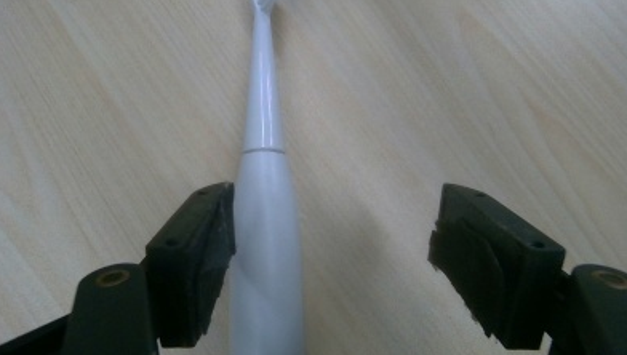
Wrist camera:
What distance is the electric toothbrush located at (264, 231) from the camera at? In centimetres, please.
~9.7 centimetres

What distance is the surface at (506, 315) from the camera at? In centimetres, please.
~7.2 centimetres

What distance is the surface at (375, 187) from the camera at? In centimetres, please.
~14.3 centimetres

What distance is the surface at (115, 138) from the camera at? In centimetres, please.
~13.6 centimetres

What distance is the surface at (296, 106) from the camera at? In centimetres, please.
~14.5 centimetres

